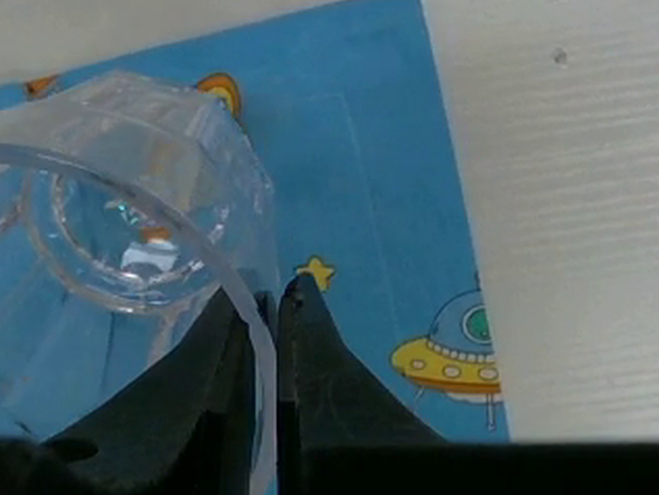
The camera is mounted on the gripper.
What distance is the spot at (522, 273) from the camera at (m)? 0.267 m
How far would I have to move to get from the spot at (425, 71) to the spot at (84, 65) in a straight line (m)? 0.111 m
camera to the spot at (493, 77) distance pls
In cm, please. 25.1 cm
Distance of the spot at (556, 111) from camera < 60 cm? yes
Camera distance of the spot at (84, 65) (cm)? 26.4 cm
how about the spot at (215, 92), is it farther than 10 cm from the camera yes
